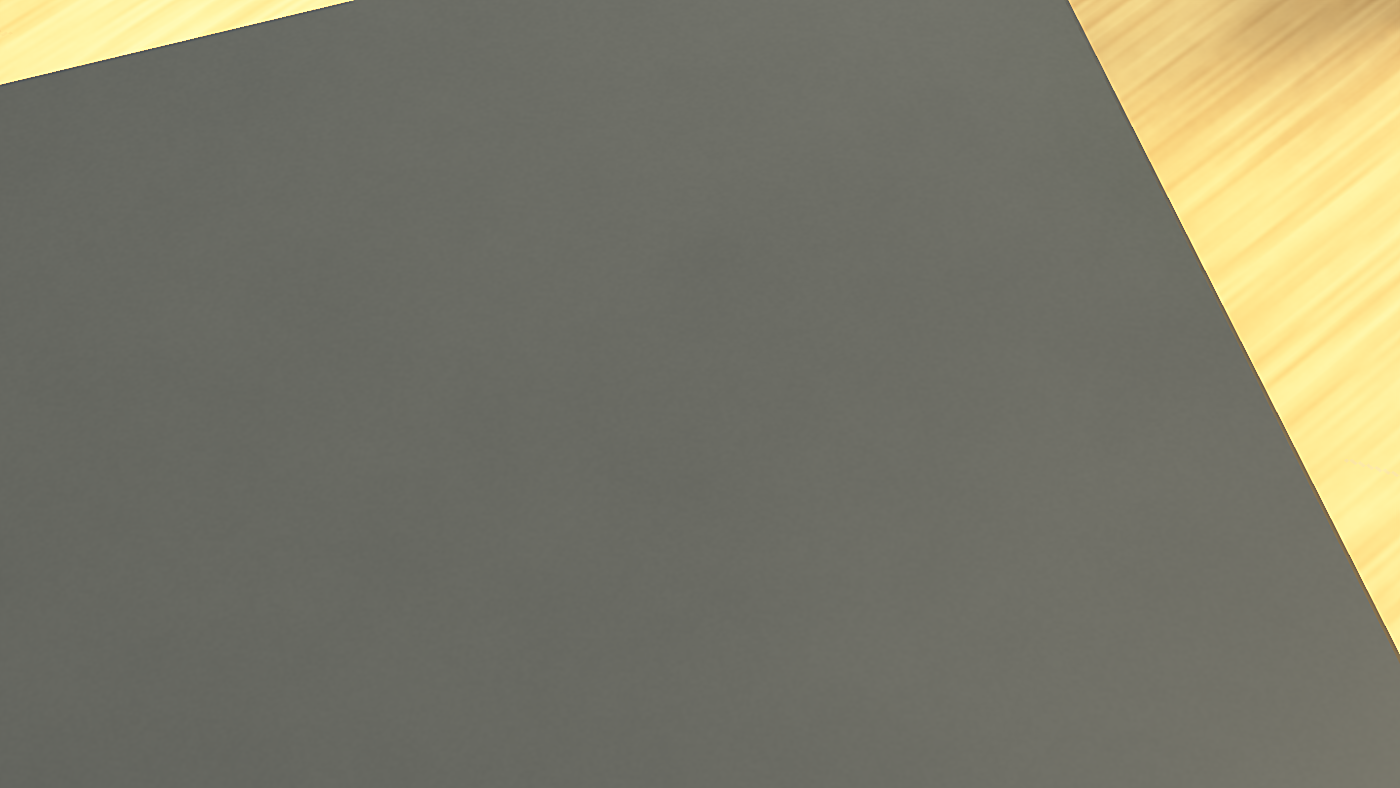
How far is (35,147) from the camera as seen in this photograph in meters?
0.391

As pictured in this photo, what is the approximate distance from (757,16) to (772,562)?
83mm

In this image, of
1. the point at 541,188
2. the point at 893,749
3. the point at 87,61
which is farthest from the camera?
the point at 87,61

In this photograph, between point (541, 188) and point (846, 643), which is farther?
point (541, 188)

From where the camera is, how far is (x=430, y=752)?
1.107 feet

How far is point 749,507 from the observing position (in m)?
0.355

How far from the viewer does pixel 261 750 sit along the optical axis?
0.338 meters

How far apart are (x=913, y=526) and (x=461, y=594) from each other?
51 millimetres

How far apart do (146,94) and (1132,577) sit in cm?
14.0

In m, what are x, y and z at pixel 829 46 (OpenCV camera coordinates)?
(0.016, -0.044, 0.396)

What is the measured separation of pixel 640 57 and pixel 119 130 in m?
0.066

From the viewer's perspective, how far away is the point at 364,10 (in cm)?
40.3

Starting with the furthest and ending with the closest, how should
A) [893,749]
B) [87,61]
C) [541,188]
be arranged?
1. [87,61]
2. [541,188]
3. [893,749]

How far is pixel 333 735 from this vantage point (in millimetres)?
339

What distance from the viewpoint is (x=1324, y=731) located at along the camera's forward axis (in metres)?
0.335

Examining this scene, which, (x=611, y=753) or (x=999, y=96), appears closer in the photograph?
(x=611, y=753)

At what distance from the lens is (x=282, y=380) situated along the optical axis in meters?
0.368

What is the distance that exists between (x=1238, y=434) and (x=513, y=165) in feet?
0.311

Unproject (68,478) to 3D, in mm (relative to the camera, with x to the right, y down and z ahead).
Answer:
(-73, 10, 361)

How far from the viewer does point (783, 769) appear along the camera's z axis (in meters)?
0.334

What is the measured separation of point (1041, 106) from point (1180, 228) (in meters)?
0.025

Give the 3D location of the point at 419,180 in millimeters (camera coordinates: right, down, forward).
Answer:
(-34, -26, 386)
